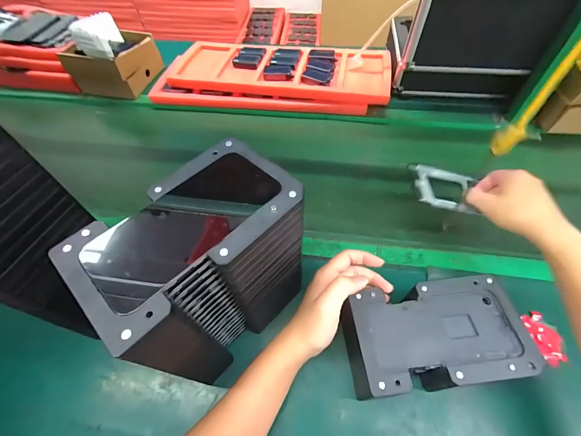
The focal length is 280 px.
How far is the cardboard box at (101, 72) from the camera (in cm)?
78.9
